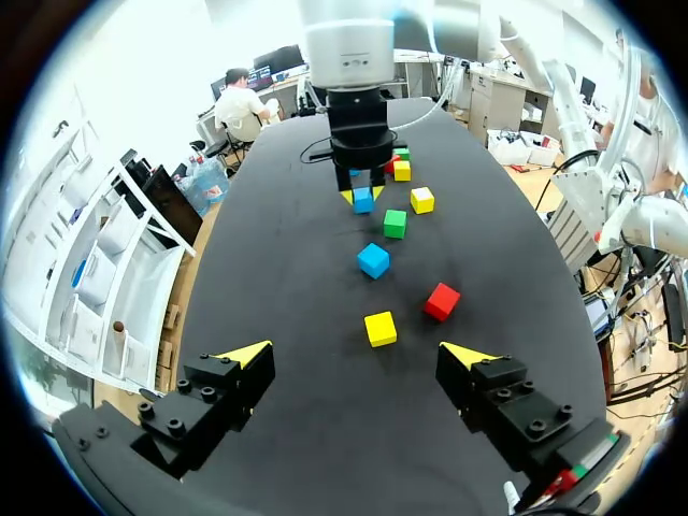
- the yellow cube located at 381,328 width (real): 3 centimeters
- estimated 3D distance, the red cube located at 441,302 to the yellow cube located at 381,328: 8 centimeters
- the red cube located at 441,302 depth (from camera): 25 centimeters
